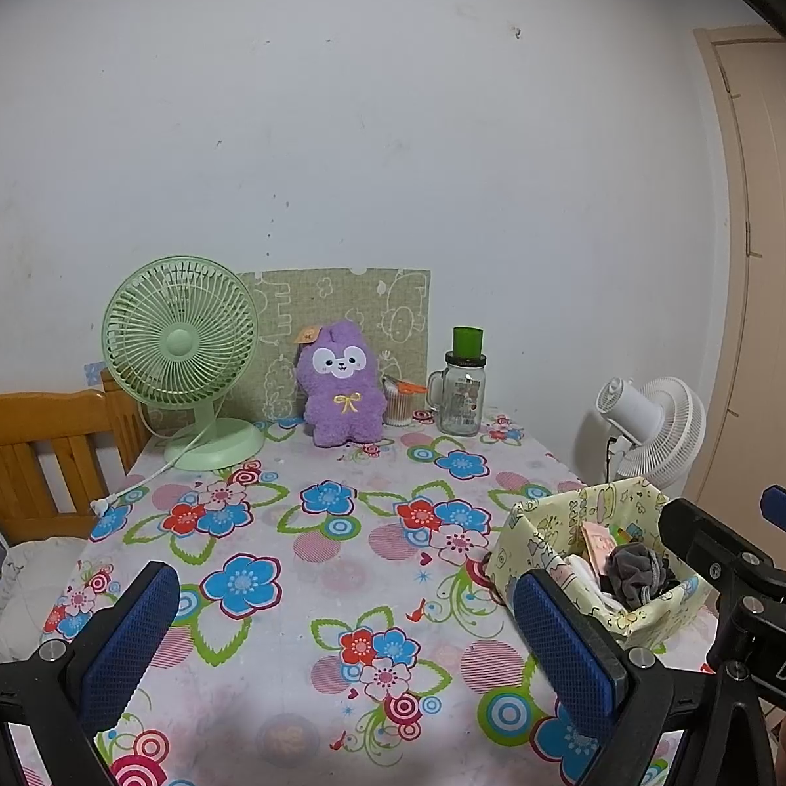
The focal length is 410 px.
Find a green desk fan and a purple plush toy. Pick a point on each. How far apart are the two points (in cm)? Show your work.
Green desk fan: at (183, 353), depth ≈ 47.5 cm
Purple plush toy: at (340, 389), depth ≈ 64.6 cm
Offset across the image ≈ 20.0 cm
Depth offset = 64.6 - 47.5 = 17.1 cm
Straight-line distance = sqrt(offset across the image^2 + depth offset^2) = sqrt(20.0^2 + 17.1^2) = 26.3 cm
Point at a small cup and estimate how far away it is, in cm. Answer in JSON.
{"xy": [397, 405], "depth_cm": 71.8}
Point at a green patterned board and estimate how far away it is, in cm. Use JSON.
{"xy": [360, 307], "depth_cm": 71.2}
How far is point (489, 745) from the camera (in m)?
0.22
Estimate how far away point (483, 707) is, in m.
0.25
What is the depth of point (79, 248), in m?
0.56
